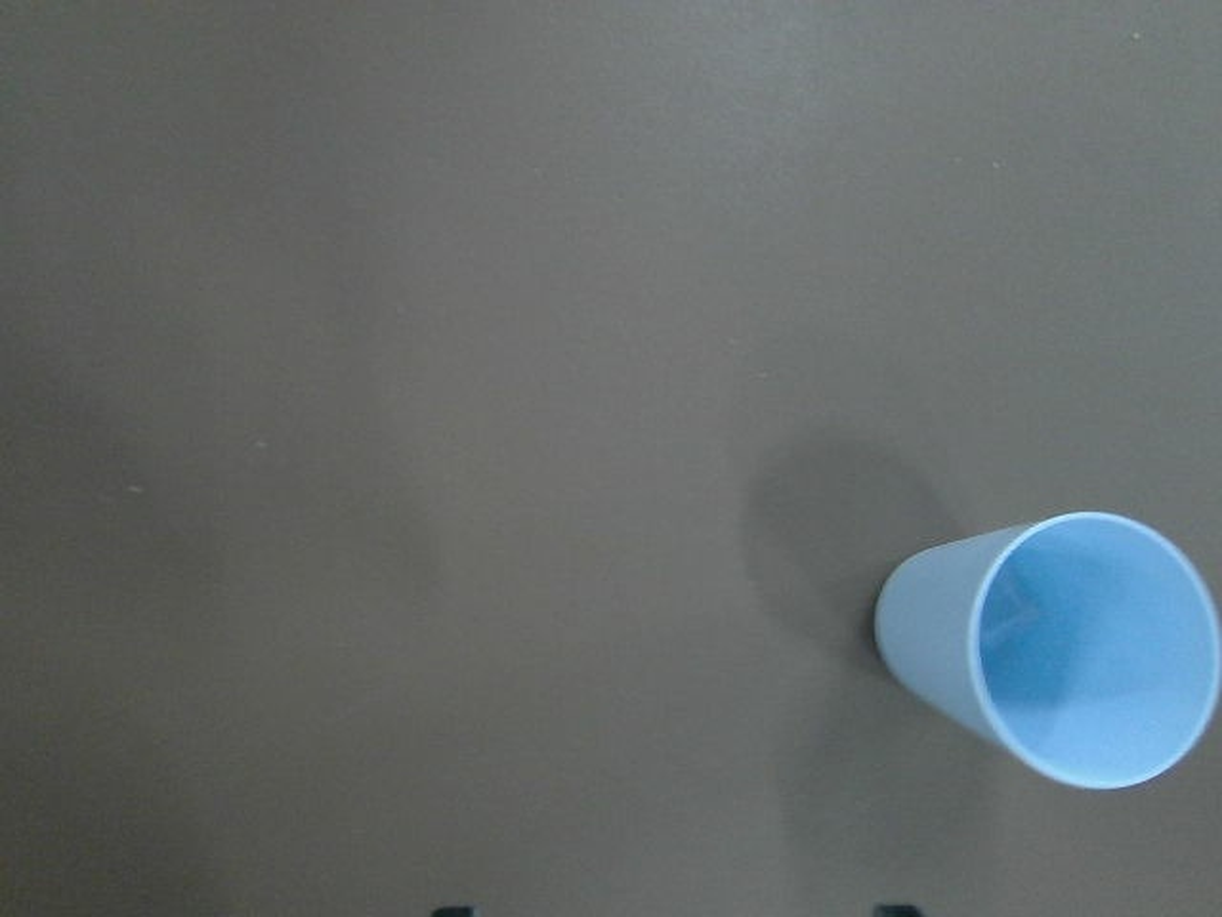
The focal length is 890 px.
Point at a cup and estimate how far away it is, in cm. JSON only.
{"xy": [1058, 635], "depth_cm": 30.2}
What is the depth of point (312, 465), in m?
0.297
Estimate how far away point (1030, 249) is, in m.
0.343
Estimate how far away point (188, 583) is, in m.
0.288
